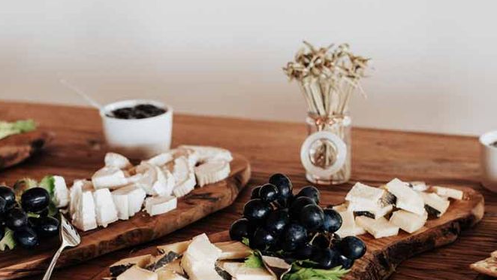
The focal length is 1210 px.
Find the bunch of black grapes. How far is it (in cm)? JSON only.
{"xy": [295, 226], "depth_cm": 98.0}
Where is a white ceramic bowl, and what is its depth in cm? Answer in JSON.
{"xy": [137, 131], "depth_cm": 130.7}
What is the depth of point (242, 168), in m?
1.236
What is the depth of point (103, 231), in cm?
110.4
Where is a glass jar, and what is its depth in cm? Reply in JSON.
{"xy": [327, 149], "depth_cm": 120.9}
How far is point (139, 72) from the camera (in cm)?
177.1
